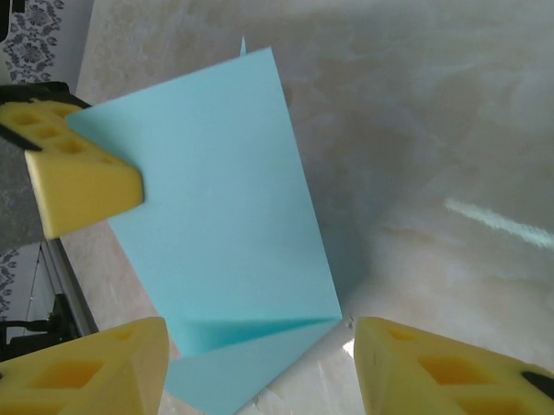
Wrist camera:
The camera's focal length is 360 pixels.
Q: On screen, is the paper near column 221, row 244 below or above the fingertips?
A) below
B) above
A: B) above
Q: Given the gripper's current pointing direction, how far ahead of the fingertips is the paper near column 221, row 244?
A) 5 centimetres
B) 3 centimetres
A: A) 5 centimetres
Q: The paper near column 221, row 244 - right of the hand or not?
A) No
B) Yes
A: A) No
